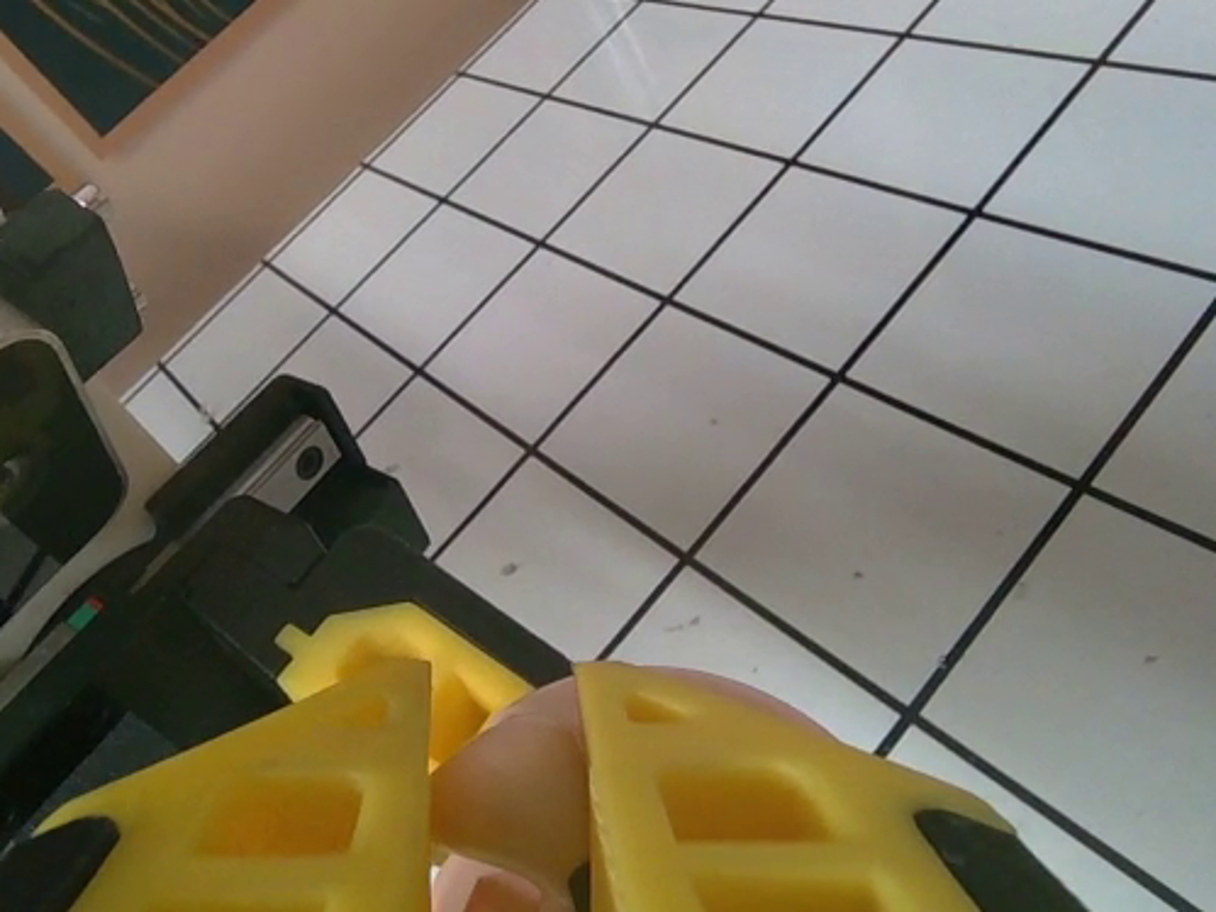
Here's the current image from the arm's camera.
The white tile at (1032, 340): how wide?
9.2 cm.
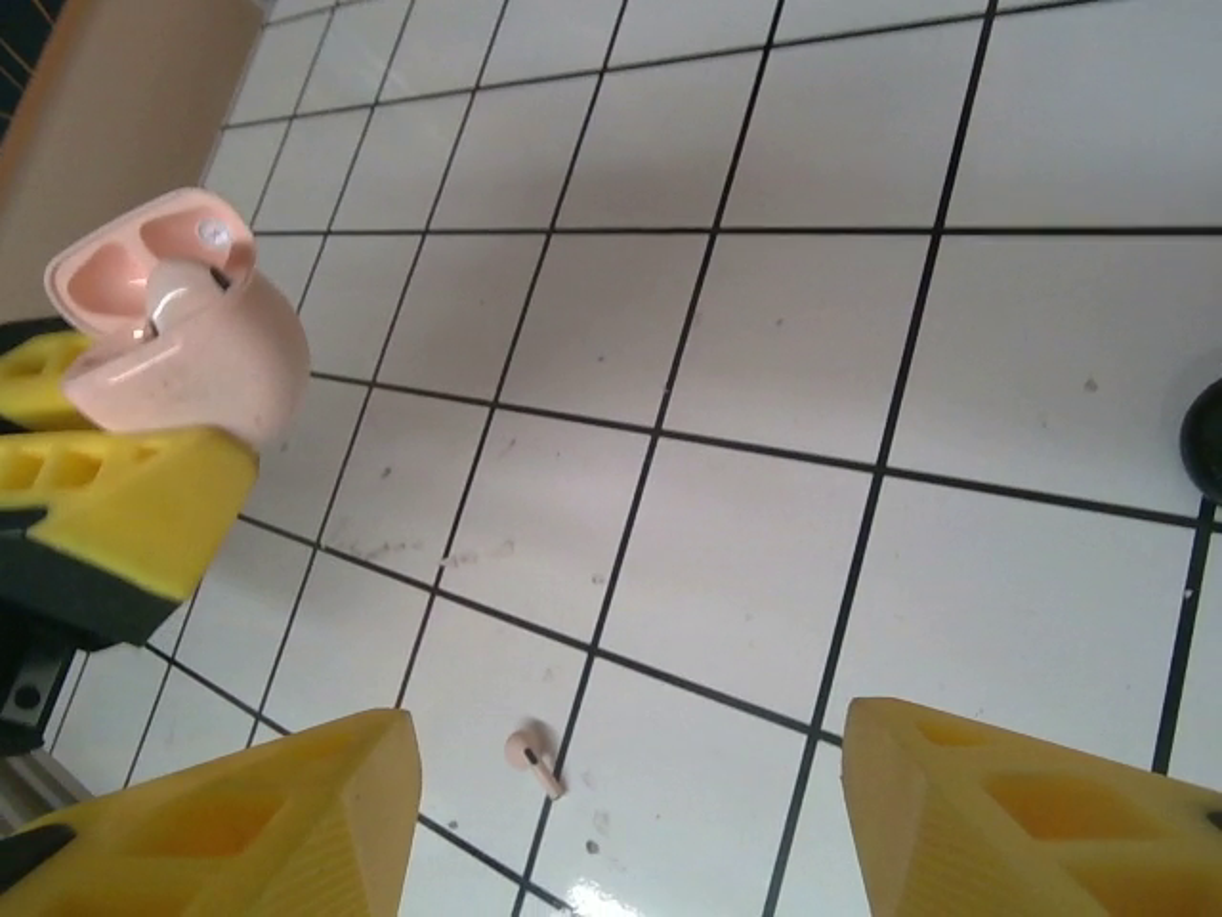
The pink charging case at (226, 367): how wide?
4.7 cm.
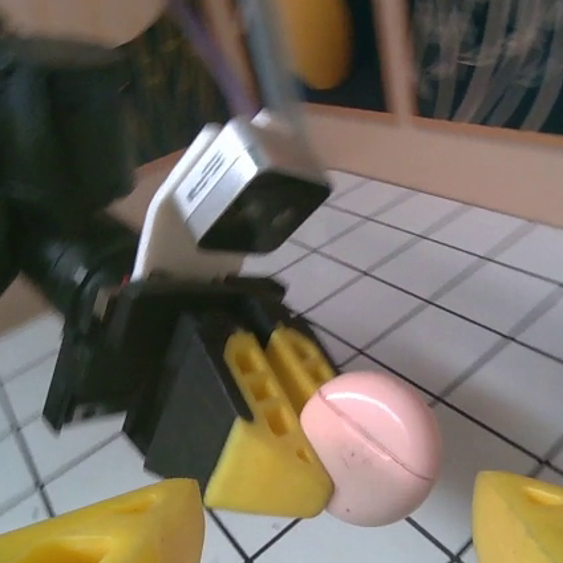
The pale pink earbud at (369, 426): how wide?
3.8 cm.
